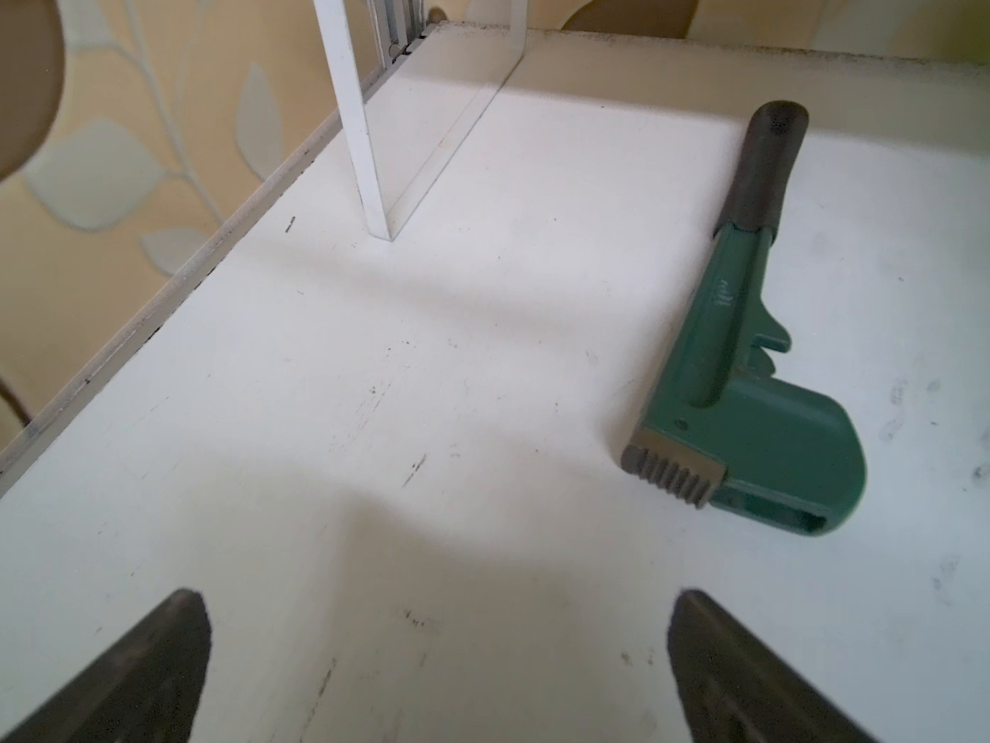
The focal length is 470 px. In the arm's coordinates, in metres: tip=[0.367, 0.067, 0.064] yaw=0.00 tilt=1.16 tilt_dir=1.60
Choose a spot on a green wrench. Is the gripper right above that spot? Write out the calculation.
Green wrench: at (746, 393)
Where the gripper would land: (450, 667)
Offset right in the image ≈ 0.097 m
Offset up in the image ≈ 0.064 m
Image right, in the arm's axes = (cos(yaw), sin(yaw)) = (cos(0.00), sin(0.00)) = (1.000, 0.000)
Image up, in the arm's axes = (-sin(yaw), cos(yaw)) = (0.000, 1.000)
Move = offset right × image right + offset up × image up = 0.097 × (1.000, 0.000) + 0.064 × (0.000, 1.000) = (0.097, 0.064) m
New position = tip + move = (0.367, 0.067) + (0.097, 0.064) = (0.464, 0.131) m
Distance to move = √(0.097² + 0.064²) = 0.116 m
Lined up (within 0.02 m)? 0.116 ≥ 0.02, so no
